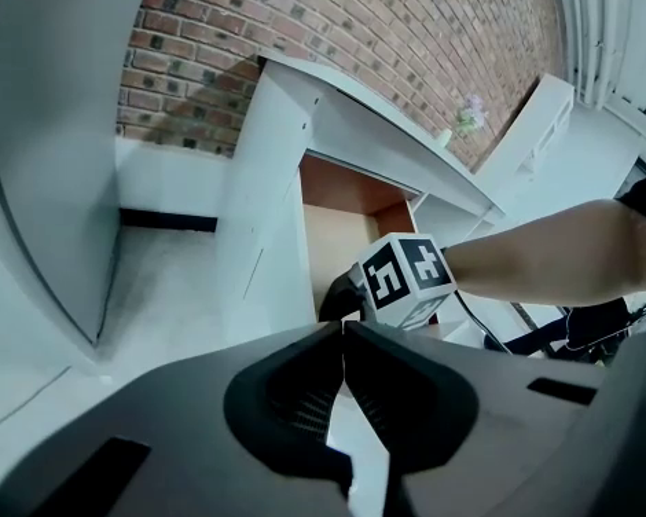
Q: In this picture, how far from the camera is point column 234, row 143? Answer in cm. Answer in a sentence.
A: Looking through the camera, point column 234, row 143 is about 70.7 centimetres away.
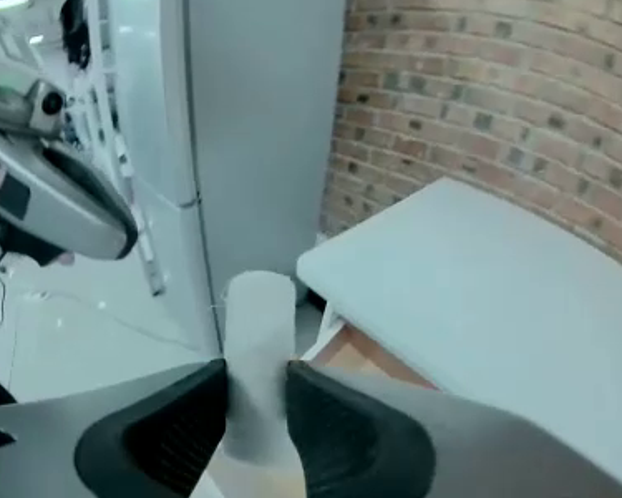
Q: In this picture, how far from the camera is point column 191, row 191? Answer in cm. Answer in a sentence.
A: Looking through the camera, point column 191, row 191 is about 52.2 centimetres away.
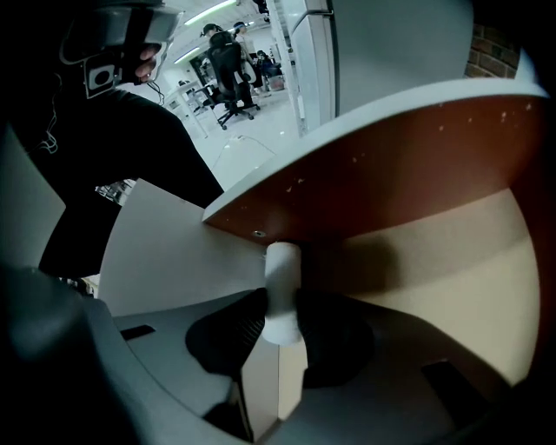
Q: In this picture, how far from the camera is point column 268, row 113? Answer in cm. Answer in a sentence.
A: Looking through the camera, point column 268, row 113 is about 125.5 centimetres away.
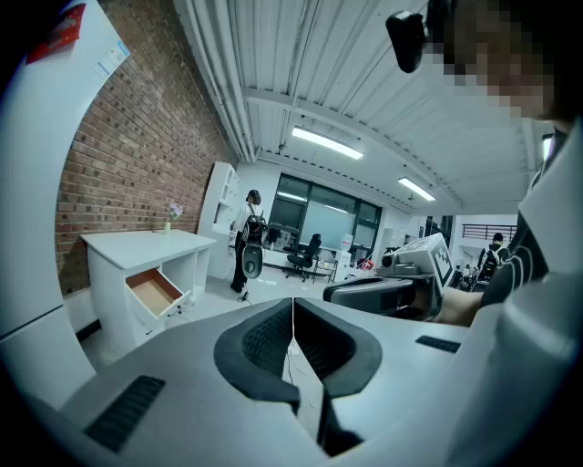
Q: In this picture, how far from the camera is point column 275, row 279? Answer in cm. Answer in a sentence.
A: Looking through the camera, point column 275, row 279 is about 298.3 centimetres away.
